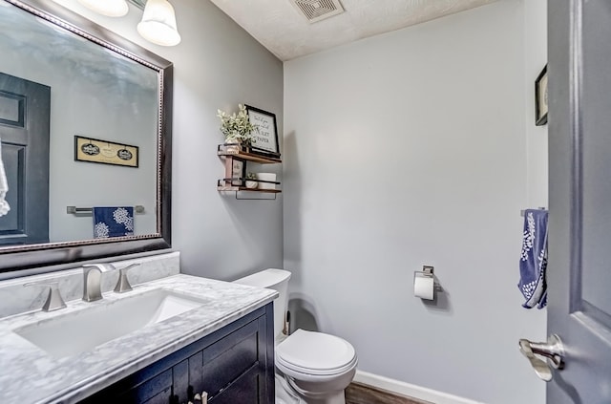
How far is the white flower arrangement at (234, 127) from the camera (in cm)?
159.5
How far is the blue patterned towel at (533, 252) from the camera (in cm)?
101.0
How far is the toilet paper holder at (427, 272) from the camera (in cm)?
170.9
